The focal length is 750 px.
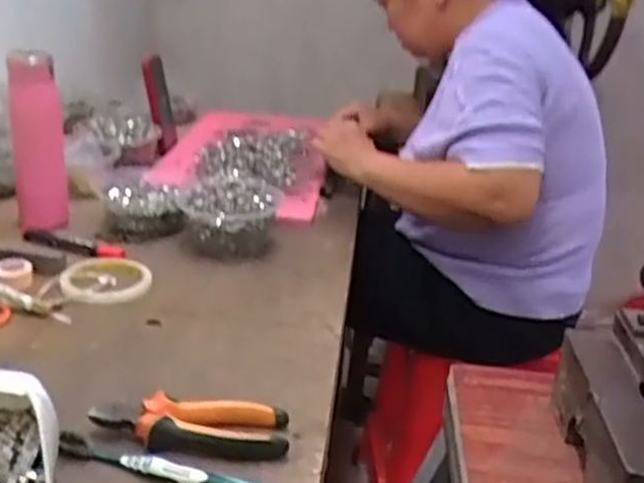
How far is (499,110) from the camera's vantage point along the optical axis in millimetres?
1076

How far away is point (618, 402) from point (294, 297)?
361 millimetres

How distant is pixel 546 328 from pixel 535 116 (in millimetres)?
358

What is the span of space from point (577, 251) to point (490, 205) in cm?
20.6

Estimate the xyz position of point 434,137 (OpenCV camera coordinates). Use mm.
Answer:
(170, -157, 1140)

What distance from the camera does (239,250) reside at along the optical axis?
912mm

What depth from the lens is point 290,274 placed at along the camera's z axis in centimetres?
88.9

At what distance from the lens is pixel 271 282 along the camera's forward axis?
0.861m

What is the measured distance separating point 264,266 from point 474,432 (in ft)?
1.083

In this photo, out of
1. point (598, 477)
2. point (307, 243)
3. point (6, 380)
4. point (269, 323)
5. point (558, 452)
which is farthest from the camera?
point (307, 243)

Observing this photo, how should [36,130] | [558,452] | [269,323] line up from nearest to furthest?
[558,452]
[269,323]
[36,130]

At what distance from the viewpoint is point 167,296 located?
31.84 inches

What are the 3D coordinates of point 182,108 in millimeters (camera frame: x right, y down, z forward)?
(-279, -266, 1490)

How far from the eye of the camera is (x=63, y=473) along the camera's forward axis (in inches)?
21.41

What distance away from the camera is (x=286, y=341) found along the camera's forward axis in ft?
2.471

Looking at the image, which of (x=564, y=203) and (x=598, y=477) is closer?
(x=598, y=477)

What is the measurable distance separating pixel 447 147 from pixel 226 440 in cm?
64.9

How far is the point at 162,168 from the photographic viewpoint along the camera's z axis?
1.187 metres

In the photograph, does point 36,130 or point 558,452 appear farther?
point 36,130

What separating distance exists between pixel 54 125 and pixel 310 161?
1.374ft

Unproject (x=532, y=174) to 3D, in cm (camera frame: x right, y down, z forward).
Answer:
(30.0, -9.6, 107.4)

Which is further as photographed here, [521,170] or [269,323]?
[521,170]

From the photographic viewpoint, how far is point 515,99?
1.081 metres
